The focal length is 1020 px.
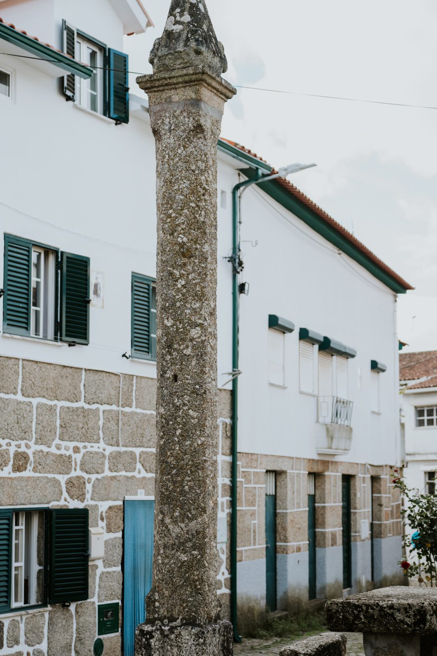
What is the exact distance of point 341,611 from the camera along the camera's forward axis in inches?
333

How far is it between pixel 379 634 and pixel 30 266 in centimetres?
521

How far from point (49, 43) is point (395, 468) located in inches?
557

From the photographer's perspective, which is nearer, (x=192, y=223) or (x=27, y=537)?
(x=192, y=223)

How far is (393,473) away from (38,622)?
13542 mm

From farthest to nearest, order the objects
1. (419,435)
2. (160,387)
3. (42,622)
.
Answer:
(419,435) > (42,622) > (160,387)

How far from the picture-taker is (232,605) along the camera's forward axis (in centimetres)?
1425

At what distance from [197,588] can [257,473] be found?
363 inches

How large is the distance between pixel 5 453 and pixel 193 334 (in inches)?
172

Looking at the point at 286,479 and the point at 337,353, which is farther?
the point at 337,353

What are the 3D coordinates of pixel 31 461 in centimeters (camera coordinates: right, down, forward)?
(-197, 140, 1065)

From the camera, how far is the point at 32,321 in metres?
11.0

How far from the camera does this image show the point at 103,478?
1176 centimetres

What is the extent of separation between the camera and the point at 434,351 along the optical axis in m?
44.5

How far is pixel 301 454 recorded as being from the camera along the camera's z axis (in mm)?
17418

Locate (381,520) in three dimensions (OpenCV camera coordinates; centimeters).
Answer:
(351, 414, 2201)

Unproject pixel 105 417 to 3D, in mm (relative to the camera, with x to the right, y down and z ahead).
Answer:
(-1322, 1042, 11852)

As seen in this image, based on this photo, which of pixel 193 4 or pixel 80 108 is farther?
pixel 80 108

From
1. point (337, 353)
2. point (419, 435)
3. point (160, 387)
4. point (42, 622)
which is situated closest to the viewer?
point (160, 387)

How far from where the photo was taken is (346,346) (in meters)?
20.1

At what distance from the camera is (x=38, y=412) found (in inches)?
424

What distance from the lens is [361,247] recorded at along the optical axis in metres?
20.9

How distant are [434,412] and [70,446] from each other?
92.9 ft
